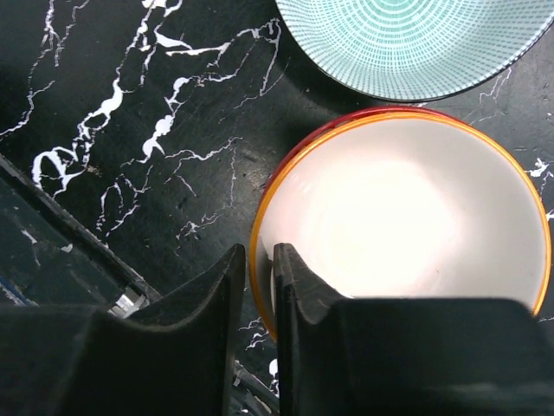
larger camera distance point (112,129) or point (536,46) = Point (112,129)
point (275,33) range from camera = 18.2 cm
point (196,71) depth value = 19.2 cm
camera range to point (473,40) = 13.8 cm
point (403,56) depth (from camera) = 15.1 cm
